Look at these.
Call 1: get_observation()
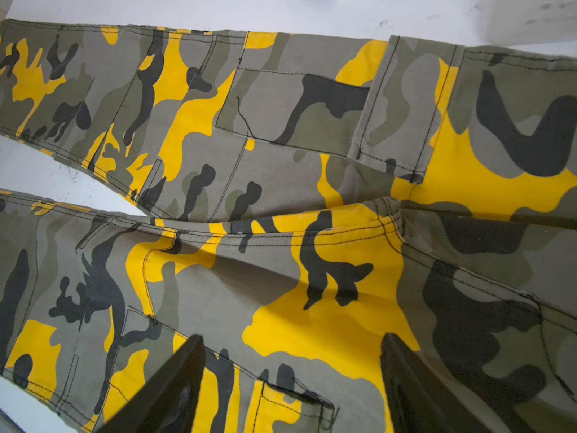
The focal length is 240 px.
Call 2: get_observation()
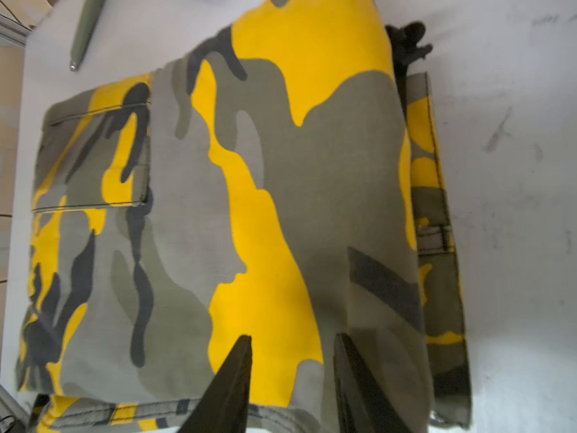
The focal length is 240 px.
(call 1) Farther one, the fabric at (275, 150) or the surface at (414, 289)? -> the fabric at (275, 150)
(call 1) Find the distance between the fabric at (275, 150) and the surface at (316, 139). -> about 40 mm
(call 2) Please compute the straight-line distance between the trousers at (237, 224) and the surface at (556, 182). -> about 155 mm
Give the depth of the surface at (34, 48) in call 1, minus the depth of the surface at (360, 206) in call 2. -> 285 mm
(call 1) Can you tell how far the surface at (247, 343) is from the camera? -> about 186 mm
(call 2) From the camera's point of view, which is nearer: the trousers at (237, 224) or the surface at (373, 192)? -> the surface at (373, 192)
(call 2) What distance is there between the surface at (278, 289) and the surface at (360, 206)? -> about 55 mm
